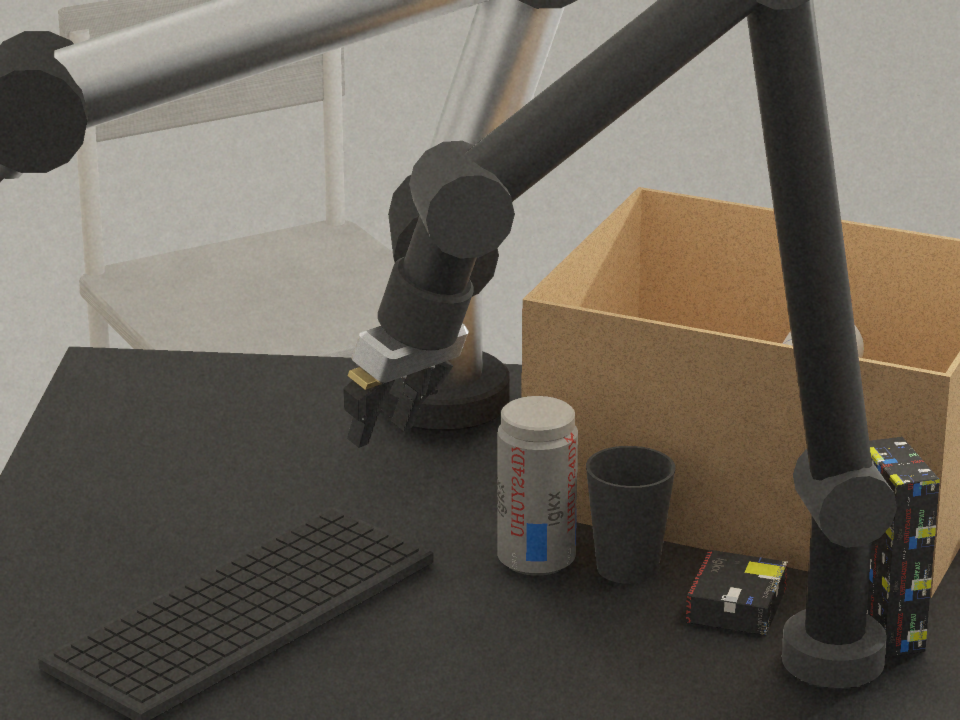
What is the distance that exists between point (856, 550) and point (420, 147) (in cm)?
338.9

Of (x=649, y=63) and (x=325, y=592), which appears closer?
(x=649, y=63)

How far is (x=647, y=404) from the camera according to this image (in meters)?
2.460

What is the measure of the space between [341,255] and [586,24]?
2.491m

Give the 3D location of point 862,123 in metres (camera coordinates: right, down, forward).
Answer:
(0.804, -0.497, 5.676)

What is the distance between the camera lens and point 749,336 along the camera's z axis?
2.727m

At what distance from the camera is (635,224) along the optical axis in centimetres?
271.0

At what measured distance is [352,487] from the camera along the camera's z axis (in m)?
2.606

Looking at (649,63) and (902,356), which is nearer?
(649,63)

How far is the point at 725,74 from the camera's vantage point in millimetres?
5951

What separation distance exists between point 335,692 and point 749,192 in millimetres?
3180

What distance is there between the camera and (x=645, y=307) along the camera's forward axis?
2763 mm

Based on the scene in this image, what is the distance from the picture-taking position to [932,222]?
5192mm

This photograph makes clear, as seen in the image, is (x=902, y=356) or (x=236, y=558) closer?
(x=236, y=558)

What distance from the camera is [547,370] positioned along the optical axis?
97.99 inches

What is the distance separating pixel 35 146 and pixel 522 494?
1.836 ft

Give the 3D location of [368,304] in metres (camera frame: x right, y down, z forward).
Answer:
(-0.154, -0.077, 3.738)
